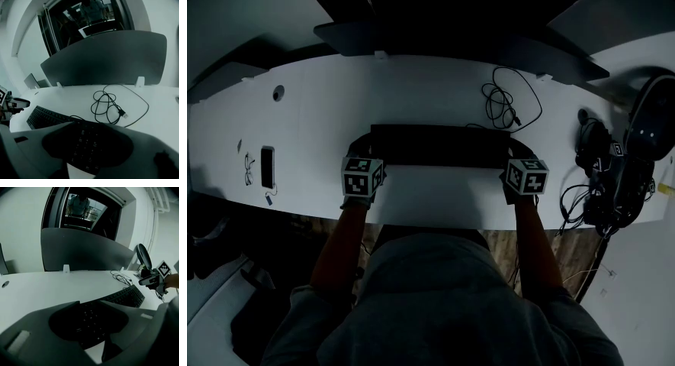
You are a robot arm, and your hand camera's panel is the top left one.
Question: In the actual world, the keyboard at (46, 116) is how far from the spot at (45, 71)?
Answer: Approximately 40.7 cm

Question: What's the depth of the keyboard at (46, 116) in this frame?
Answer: Approximately 20.6 cm

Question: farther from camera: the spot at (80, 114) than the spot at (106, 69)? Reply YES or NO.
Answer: NO

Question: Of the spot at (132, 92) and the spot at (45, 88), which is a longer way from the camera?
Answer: The spot at (45, 88)

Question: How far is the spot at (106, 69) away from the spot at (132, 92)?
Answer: Approximately 16.7 cm

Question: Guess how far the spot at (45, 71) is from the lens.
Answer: Approximately 42.8 cm

